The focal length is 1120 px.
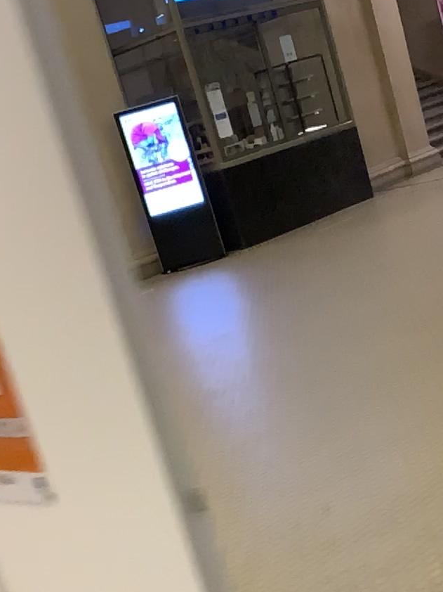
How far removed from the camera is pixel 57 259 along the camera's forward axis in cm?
124

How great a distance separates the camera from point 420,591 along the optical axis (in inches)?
124

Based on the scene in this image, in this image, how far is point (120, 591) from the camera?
138cm

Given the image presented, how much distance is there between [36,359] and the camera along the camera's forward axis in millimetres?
1346

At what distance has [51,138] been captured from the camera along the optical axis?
3.89ft

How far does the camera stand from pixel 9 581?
5.17 feet

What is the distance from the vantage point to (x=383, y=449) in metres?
4.48

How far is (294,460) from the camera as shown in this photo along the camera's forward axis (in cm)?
462
